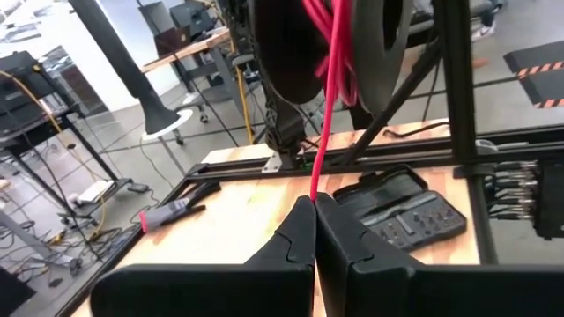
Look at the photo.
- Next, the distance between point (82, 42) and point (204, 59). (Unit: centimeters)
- 230.6 centimeters
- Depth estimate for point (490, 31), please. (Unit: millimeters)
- 3012 millimeters
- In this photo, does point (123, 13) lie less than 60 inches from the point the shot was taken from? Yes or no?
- no
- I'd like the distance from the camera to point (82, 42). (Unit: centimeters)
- 442.0 centimeters
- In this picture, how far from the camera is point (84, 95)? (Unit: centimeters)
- 458.7 centimeters
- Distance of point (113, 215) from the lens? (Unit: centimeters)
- 277.0 centimeters
